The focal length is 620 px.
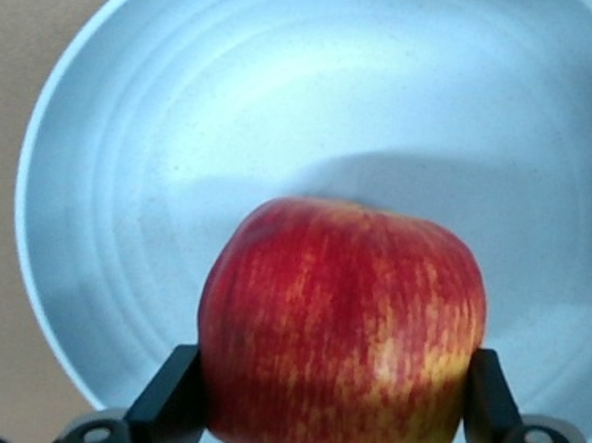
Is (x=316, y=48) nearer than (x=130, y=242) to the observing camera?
Yes

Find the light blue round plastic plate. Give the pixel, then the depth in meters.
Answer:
[148,96], 0.185 meters

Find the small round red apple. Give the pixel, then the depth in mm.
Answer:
(340, 337), 136 mm

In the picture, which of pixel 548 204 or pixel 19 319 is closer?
pixel 548 204

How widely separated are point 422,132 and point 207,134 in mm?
66

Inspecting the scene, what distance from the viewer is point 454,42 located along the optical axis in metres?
0.166

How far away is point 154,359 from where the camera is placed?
224mm

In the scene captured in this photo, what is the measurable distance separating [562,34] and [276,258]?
0.315ft

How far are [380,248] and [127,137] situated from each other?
0.091 m

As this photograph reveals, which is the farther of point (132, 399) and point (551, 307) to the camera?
point (132, 399)

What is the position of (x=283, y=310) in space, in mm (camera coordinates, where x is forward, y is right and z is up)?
(140, -2, -19)

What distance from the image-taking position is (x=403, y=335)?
13.7 cm

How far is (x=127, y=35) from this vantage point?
0.172 m

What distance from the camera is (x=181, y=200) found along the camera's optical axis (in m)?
0.204

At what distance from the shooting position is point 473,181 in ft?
0.607

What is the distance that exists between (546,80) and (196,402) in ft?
0.413

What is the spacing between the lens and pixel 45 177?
190mm

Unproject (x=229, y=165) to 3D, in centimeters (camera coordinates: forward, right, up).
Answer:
(19.6, -2.0, 1.8)

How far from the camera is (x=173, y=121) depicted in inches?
7.52
